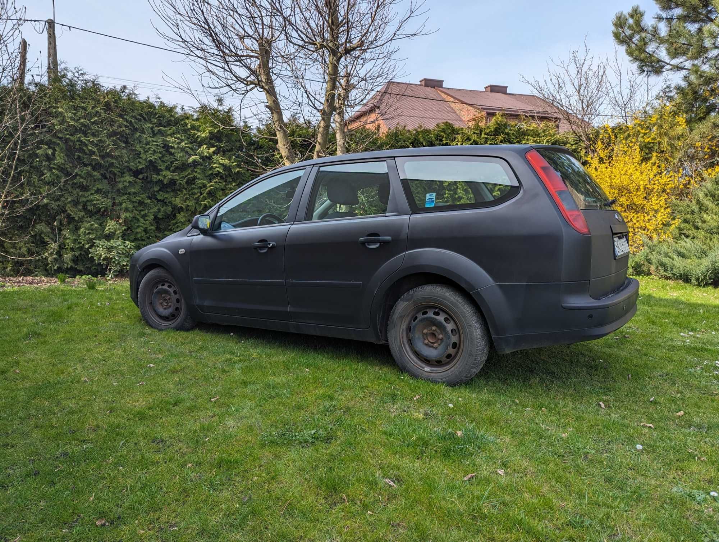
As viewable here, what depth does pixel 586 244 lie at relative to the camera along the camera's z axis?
2.98 metres

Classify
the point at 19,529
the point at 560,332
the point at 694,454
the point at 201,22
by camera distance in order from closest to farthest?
the point at 19,529 < the point at 694,454 < the point at 560,332 < the point at 201,22

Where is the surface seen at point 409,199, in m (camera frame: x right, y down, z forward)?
(0.37, -0.53, 3.55)

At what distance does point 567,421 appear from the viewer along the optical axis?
2871 millimetres

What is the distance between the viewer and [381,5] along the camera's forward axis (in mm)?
7344

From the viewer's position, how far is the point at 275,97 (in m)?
7.91

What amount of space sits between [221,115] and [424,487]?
28.1 feet

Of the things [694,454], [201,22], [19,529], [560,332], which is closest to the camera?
[19,529]

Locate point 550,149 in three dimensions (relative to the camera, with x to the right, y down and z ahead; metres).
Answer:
(1.40, -0.89, 3.46)

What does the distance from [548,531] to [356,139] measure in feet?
27.8

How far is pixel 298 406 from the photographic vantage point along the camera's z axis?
311 centimetres

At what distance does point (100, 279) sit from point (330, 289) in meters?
6.65

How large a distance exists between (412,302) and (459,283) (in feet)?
1.28

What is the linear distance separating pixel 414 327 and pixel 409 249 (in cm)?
58

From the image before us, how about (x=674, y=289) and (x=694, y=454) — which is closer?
(x=694, y=454)

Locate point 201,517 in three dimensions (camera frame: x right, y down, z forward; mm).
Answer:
(-677, 1055, 2023)

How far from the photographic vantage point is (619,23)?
11.5 m

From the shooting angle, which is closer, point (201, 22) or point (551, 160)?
point (551, 160)

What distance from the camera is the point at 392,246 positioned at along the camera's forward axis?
3514 millimetres

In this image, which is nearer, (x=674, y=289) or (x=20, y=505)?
(x=20, y=505)

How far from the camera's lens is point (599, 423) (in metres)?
2.84

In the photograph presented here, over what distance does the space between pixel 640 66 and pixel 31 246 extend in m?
13.8

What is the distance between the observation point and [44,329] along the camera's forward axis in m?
4.95
